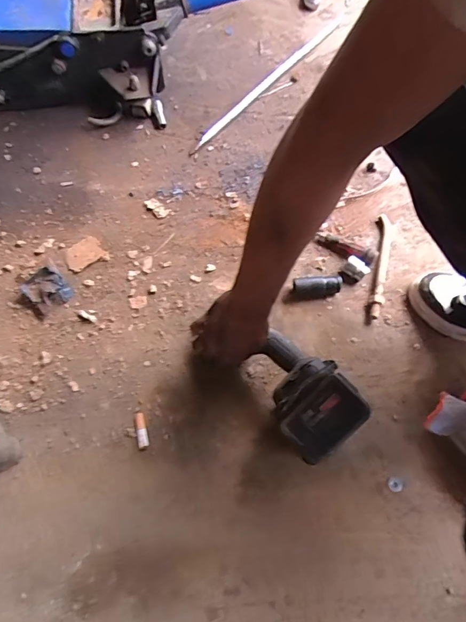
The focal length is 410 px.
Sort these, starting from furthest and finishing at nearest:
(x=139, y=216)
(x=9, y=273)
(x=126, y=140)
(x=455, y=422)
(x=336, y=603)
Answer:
(x=126, y=140), (x=139, y=216), (x=9, y=273), (x=455, y=422), (x=336, y=603)

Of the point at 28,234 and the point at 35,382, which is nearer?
the point at 35,382

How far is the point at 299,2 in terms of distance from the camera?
1.062m

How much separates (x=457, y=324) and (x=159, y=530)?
542 millimetres

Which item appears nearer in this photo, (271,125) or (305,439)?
(305,439)

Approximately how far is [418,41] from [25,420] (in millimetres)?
639

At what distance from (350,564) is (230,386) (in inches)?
11.42

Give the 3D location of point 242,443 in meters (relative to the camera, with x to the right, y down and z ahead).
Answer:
(0.013, 0.196, 0.603)

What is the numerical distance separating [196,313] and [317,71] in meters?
0.666

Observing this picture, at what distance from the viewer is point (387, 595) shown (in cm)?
51.5

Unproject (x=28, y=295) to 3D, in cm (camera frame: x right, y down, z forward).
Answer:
(-34.0, -2.5, 68.7)

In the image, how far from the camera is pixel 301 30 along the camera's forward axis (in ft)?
3.392

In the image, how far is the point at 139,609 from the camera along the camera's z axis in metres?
0.500

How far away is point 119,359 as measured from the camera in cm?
65.8

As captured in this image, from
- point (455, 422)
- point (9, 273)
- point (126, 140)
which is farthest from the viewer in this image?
point (126, 140)

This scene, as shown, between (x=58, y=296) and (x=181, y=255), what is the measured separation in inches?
8.64

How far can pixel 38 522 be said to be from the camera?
547mm

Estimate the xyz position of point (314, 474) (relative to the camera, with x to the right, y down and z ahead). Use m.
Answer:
(0.116, 0.236, 0.586)

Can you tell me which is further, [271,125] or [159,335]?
[271,125]

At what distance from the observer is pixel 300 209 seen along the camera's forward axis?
416 mm

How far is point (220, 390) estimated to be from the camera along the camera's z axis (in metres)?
0.643

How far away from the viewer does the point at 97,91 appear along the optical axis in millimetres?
877

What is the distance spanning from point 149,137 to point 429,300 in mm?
641
